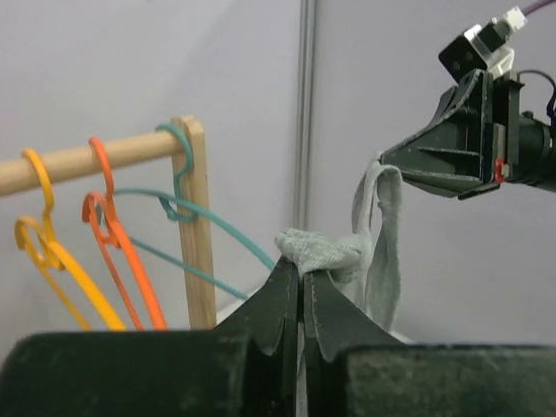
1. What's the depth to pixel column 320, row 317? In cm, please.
8.5
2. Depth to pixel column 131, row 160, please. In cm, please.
39.5
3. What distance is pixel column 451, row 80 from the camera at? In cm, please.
73.7
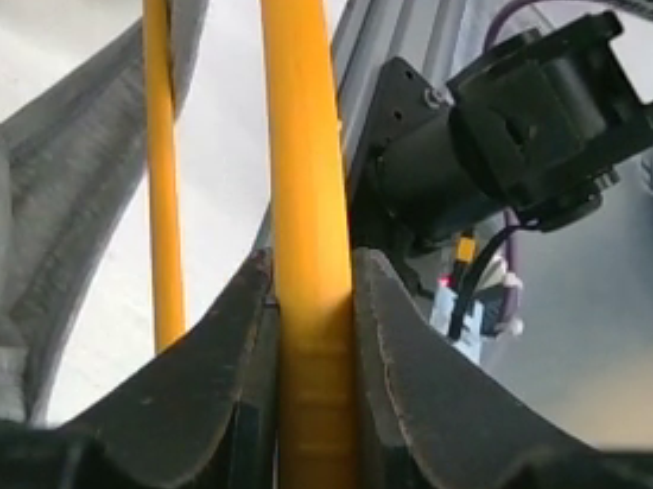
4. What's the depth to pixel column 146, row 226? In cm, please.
40.0
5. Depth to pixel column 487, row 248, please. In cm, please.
52.7
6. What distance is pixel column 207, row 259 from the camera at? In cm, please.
41.4
